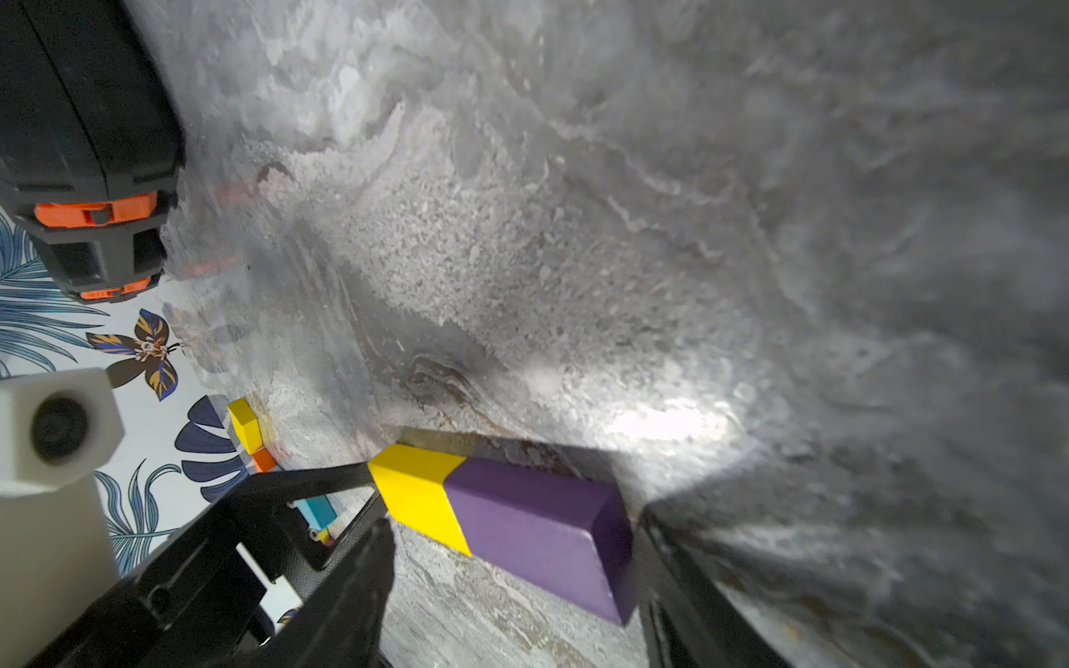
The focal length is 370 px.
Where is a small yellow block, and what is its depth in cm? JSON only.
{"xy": [246, 425], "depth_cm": 36.1}
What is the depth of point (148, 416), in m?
0.648
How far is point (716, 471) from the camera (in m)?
0.081
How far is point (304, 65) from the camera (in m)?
0.119
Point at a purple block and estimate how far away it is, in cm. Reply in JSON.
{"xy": [547, 525], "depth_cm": 9.7}
